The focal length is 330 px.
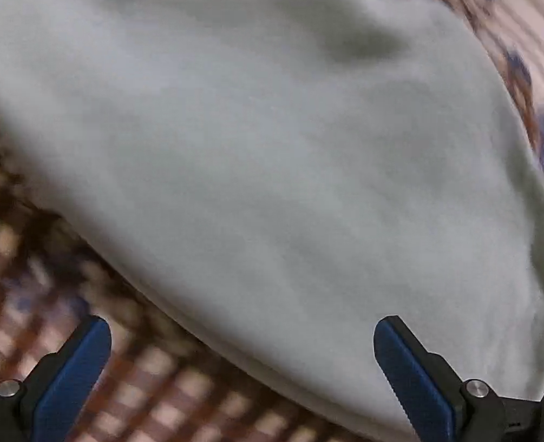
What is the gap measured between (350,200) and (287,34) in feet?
0.357

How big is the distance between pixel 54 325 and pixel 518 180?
333 millimetres

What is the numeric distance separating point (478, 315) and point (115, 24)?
308 mm

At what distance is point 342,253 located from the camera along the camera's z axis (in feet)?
0.562

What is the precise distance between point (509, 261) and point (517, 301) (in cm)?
3.7

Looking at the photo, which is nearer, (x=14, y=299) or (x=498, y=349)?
(x=14, y=299)

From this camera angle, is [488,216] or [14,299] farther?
[488,216]

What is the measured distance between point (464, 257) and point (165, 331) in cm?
19.0

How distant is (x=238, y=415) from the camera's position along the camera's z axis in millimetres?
169

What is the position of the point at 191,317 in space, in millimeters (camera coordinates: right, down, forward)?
(-39, 49, 155)

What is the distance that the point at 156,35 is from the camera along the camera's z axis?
164mm

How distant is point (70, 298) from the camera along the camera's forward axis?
150 millimetres

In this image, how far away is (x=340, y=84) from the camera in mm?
183

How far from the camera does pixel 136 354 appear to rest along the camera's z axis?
158mm

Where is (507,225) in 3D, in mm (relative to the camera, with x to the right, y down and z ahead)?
(180, 4, 203)

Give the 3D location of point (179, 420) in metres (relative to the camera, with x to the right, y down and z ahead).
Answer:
(-0.052, 0.117, 0.161)

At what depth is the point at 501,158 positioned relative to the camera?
20.2cm

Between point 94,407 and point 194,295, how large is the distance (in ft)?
0.323

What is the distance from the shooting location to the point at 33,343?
14.2cm

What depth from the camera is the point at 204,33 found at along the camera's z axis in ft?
0.559
